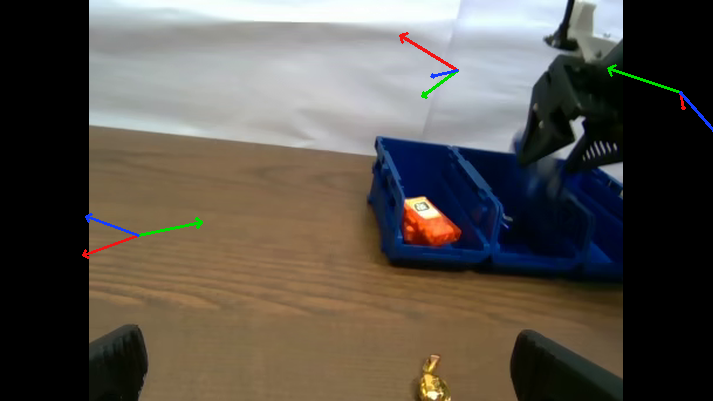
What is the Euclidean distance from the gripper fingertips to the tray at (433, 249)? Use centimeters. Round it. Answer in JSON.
{"value_cm": 30}
